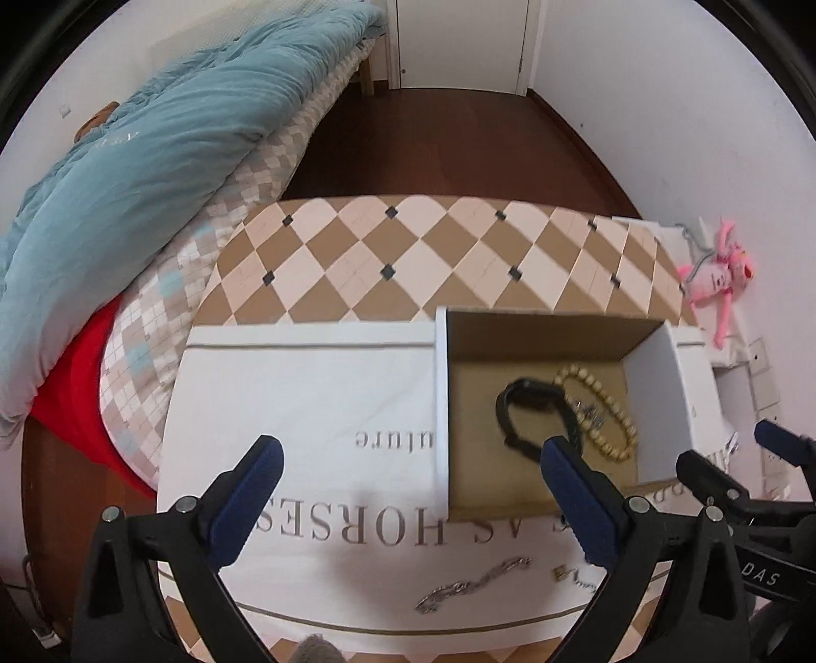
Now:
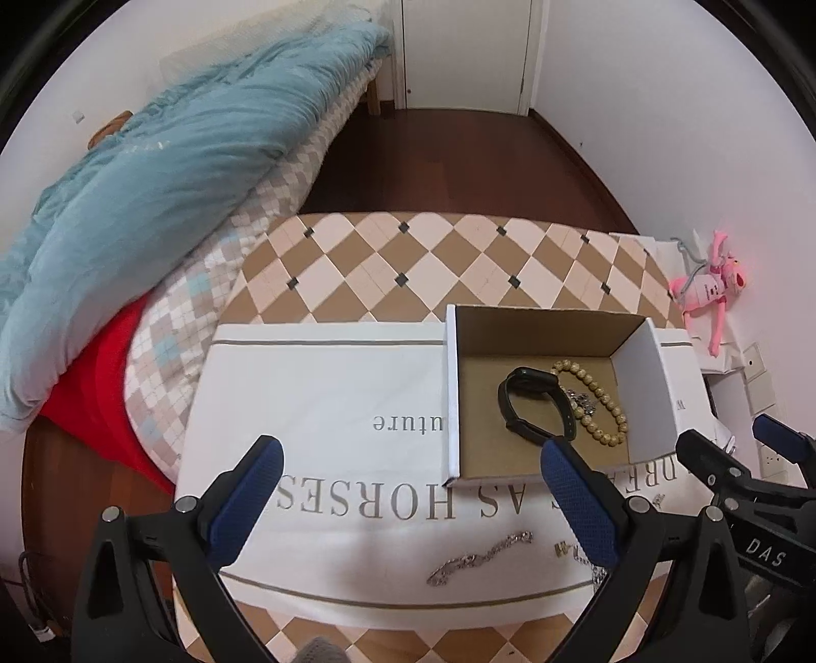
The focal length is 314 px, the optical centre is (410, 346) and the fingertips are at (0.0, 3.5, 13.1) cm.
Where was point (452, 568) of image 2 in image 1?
[443, 595]
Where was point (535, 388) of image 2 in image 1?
[538, 399]
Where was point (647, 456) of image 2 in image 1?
[657, 476]
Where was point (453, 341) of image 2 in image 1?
[443, 346]
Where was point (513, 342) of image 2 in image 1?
[513, 345]
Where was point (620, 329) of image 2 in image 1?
[635, 333]
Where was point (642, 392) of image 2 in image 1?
[655, 402]
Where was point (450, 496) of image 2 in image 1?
[440, 521]
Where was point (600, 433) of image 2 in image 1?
[608, 448]
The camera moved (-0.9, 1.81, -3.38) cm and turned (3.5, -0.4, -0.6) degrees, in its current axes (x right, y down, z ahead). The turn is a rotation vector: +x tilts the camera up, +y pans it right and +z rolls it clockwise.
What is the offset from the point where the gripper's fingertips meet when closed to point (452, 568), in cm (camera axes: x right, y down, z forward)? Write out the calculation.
In image 1: (443, 595)
Lens distortion: too large to triangulate
Depth: about 19.0 cm
Right of the camera: about 3.2 cm
Down from the camera: about 16.5 cm
Offset = (right, down, depth) - fingertips = (3.2, 16.5, 19.0) - (0.0, 3.5, 13.1) = (3.2, 13.0, 5.9) cm
Would the fingertips close on that exact spot? no
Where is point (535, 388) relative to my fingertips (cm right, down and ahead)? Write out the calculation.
In image 1: (538, 399)
Lens distortion: small
Without the rotation = (538, 399) rotated by (-3.5, 0.4, 0.6) degrees = (542, 421)
Parallax in y = 421 - 388 = 33 px
Pixels from centre = 421 - 346 = 75 px
Depth = (focal length * move down - pixels from centre * move ahead) / parallax = (314 * 1.81 - 75 * (-3.38)) / 33 = (568.34 - (-253.5)) / 33 = 821.84 / 33 = 24.9 cm
Right of the camera: about 10.6 cm
Down from the camera: about 3.5 cm
Offset = (right, down, depth) - fingertips = (10.6, 3.5, 24.9) - (0.0, 3.5, 13.1) = (10.6, 0.0, 11.8) cm
Would the fingertips close on that exact spot? no
